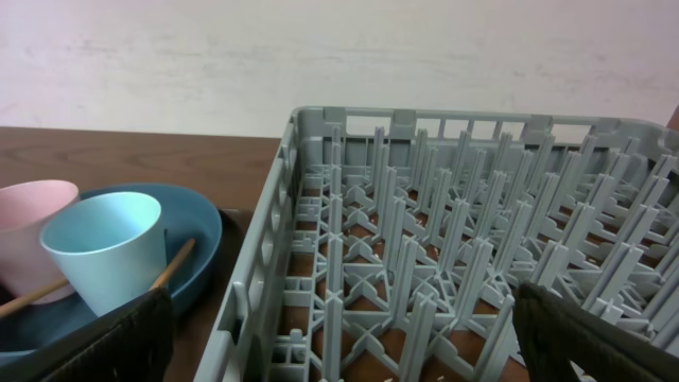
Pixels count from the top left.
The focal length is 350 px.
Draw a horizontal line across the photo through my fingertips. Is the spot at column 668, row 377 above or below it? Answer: below
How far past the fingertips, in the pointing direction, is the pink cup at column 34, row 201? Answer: 7.4 inches
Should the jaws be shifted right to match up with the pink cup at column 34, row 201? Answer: no
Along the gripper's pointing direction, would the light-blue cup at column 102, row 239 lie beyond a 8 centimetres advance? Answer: yes
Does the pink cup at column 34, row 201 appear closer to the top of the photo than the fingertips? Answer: yes
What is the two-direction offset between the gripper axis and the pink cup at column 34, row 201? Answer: left 10.3 inches and down 2.3 inches
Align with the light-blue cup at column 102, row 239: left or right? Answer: left
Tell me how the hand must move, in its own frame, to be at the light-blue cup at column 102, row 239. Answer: left 7.6 inches, down 3.3 inches and forward 6.5 inches
